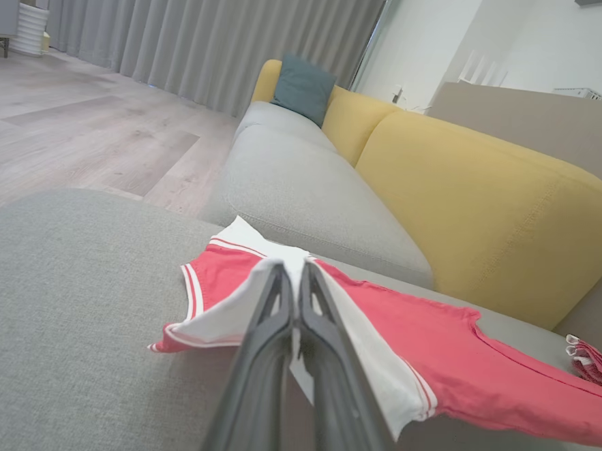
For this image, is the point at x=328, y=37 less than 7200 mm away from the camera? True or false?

true

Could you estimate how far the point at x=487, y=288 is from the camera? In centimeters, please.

76.3 cm

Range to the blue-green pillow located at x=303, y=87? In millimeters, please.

2710 mm

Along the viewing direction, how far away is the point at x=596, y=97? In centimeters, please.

101.9 cm

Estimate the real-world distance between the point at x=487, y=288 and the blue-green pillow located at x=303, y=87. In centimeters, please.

234.7 cm

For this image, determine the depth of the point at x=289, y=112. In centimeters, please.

248.4 cm

